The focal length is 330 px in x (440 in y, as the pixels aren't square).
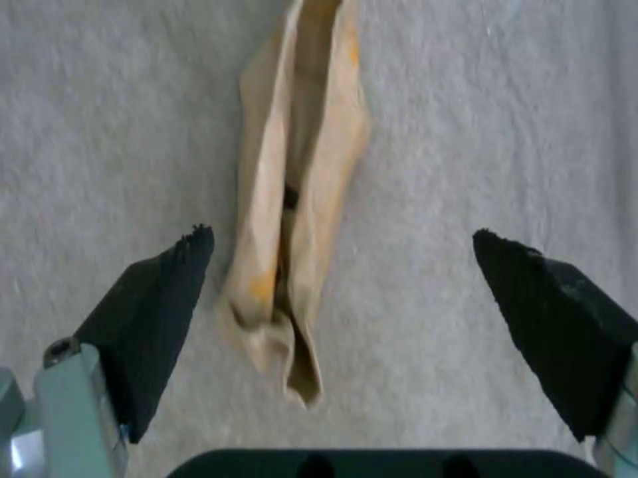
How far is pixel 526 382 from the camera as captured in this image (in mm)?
404

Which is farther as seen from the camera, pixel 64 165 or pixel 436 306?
pixel 436 306

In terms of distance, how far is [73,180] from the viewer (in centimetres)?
18.0

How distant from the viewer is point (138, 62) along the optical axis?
18.5cm

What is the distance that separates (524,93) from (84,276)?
15.53 inches

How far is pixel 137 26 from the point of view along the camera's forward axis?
183 mm

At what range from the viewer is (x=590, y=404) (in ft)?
0.264

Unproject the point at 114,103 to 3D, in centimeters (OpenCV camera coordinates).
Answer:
(-11.6, -5.8, 18.3)

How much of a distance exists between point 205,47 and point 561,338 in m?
0.207

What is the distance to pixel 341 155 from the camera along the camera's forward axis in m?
0.215

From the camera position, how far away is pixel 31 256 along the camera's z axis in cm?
17.7

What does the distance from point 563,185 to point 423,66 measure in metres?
0.236

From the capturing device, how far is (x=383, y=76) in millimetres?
255

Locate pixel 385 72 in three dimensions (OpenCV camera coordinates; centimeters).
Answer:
(5.2, -9.8, 25.5)

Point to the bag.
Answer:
(299,185)

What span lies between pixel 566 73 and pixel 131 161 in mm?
425

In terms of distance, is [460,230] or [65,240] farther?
[460,230]

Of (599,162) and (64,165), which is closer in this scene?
(64,165)
